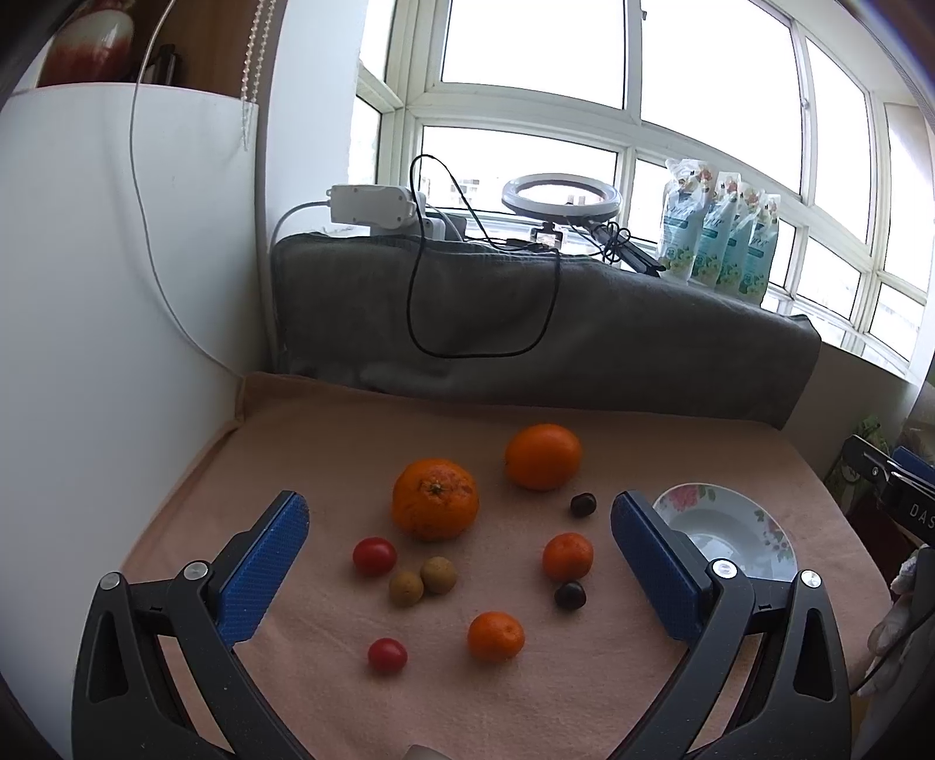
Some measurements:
Input: Direction check: does moving the big tangerine to the plate @ [754, 520] mean going left or right in the image? Answer in JSON.
Output: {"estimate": "right"}
Input: Is the big tangerine narrow enough for a 5.7 cm grip? Answer in JSON.
Output: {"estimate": false}
Input: In comparison with the plate @ [754, 520], is the pink cloth @ [328, 444] positioned left or right in the photo? Answer in JSON.
Output: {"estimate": "left"}
